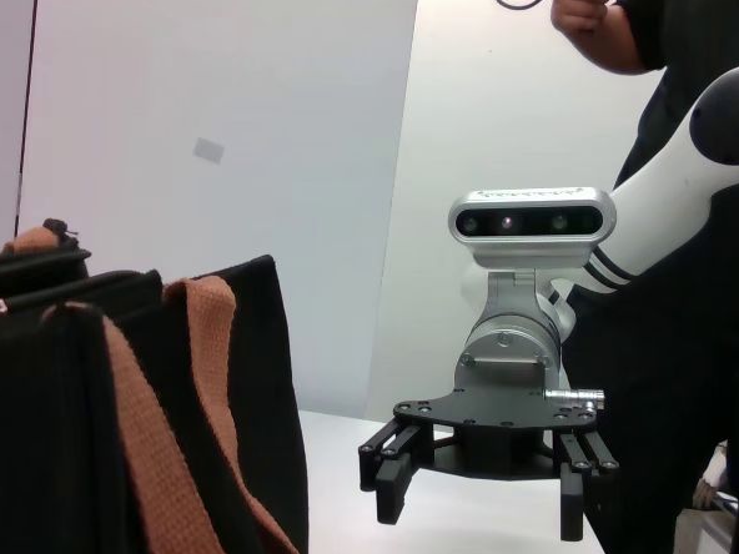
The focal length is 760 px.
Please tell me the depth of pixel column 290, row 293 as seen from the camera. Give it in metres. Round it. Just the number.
0.84

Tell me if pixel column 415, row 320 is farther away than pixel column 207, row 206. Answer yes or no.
yes

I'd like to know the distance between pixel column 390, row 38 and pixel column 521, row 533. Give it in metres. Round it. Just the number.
0.50

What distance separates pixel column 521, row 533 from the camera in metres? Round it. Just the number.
0.59

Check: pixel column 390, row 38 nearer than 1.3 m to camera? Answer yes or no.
yes

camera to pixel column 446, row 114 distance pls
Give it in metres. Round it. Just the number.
1.87

